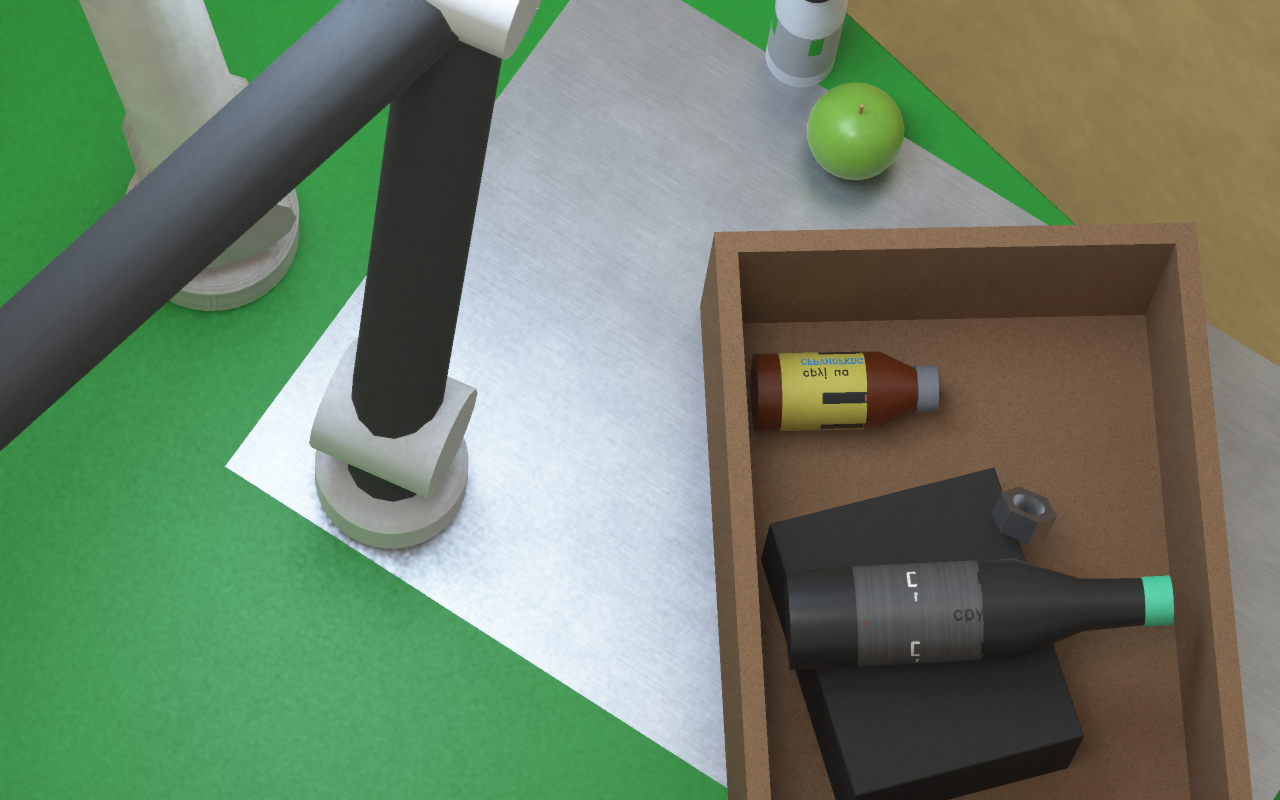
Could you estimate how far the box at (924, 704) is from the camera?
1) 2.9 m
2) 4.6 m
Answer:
1)
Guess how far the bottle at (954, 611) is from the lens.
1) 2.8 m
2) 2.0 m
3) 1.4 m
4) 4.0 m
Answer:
1)
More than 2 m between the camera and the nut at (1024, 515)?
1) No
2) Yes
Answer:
2)
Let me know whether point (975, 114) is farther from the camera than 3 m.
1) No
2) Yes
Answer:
2)
